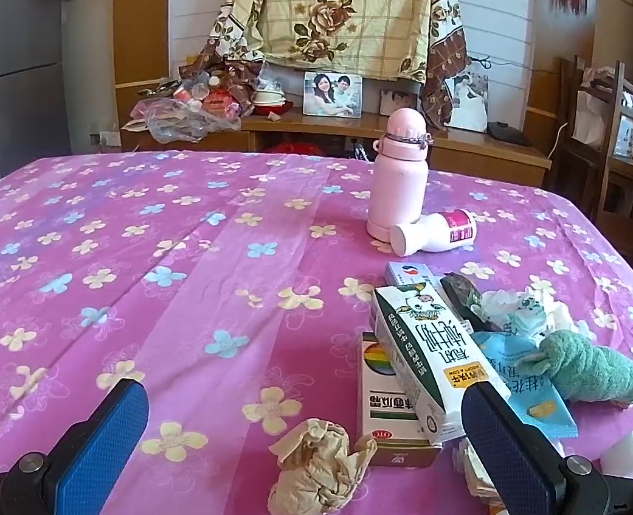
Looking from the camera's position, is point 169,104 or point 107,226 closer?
point 107,226

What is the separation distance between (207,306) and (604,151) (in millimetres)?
1548

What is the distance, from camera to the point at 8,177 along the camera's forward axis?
0.759 metres

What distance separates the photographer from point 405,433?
0.205 metres

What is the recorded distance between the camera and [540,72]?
1.408 metres

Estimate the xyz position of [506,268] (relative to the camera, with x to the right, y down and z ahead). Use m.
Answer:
(0.246, 0.011, 0.440)

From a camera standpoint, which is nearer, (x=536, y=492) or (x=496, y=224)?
(x=536, y=492)

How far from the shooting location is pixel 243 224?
0.499 meters

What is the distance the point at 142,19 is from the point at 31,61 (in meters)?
0.600

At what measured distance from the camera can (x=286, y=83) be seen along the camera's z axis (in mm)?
1547

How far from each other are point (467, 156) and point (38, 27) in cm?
201.1

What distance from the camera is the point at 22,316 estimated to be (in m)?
0.304

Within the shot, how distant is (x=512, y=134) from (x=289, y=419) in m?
1.719

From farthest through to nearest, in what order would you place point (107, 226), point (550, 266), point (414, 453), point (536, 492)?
point (107, 226), point (550, 266), point (414, 453), point (536, 492)

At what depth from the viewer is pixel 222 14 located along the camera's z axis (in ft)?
4.231

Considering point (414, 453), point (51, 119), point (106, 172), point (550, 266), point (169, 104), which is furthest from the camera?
point (51, 119)

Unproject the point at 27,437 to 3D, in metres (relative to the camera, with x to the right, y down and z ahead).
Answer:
(-0.214, 0.129, 0.191)

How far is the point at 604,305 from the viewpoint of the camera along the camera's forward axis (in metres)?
0.375

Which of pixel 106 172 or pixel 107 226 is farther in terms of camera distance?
pixel 106 172

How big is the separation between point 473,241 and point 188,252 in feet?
1.240

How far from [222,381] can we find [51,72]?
74.25 inches

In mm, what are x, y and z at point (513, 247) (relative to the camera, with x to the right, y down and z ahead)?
(285, -18, 490)

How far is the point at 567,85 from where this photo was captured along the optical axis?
53.43 inches
